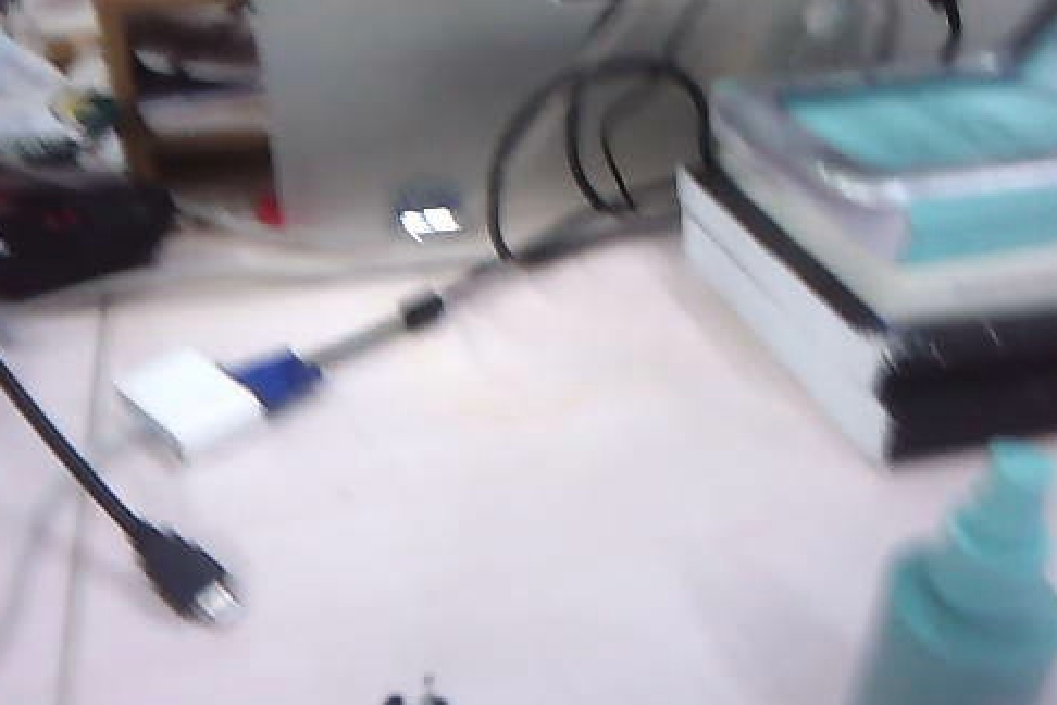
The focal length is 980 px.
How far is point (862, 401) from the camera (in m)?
0.426
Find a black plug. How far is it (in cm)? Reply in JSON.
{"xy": [192, 579], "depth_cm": 34.5}
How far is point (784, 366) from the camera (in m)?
0.485
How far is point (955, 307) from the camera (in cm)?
42.7
